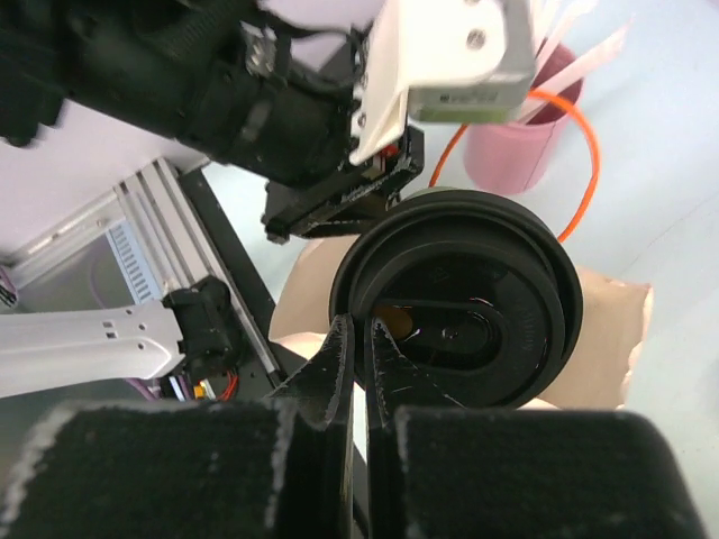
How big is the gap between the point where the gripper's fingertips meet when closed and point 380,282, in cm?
1.5

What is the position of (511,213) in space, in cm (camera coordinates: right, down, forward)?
(5.0, -2.0, 15.0)

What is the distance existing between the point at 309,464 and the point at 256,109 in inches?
6.67

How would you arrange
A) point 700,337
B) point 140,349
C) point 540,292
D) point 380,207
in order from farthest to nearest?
1. point 700,337
2. point 140,349
3. point 380,207
4. point 540,292

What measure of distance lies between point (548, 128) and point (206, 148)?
0.34 m

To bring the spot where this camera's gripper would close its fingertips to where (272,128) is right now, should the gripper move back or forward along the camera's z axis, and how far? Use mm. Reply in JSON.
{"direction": "forward", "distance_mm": 41}

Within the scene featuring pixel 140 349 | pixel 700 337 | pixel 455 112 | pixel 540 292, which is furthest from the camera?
pixel 700 337

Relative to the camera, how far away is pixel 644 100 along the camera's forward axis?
562mm

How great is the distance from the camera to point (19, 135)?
5.94 inches

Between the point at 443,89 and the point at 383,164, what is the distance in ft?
0.17

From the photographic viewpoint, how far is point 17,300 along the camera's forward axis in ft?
2.10

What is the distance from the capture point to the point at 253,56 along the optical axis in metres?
0.18

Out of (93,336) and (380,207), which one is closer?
(380,207)

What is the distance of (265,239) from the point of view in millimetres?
604

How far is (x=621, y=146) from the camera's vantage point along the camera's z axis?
55.2cm

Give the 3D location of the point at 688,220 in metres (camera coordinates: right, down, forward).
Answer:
(0.386, -0.062, 0.518)

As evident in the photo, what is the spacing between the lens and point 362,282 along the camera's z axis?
0.15 m

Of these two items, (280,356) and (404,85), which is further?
(280,356)

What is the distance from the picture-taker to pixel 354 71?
0.646 ft

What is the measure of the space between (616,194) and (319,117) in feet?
1.56

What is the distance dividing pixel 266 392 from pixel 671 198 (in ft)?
1.80

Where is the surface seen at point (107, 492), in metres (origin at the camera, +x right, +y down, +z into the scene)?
(-0.018, 0.015, 0.030)

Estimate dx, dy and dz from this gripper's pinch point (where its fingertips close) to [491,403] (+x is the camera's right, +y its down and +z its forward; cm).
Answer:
(4.9, 3.2, 1.4)

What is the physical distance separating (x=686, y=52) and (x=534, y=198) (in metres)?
0.28

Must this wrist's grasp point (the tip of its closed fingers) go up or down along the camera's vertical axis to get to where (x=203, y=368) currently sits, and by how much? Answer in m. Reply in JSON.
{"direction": "down", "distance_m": 0.083}

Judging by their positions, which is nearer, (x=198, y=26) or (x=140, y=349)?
(x=198, y=26)

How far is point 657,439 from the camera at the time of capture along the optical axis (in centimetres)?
3.3
